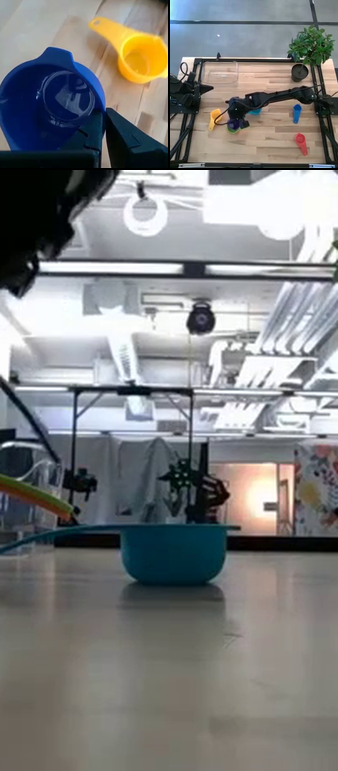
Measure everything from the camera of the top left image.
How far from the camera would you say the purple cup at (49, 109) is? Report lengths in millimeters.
138 millimeters
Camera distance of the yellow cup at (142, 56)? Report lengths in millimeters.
270 millimeters
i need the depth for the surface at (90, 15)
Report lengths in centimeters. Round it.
30 centimeters
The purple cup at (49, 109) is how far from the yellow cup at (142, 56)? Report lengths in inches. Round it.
8 inches
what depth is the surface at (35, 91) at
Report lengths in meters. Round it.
0.14 meters
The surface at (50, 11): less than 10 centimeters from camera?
no
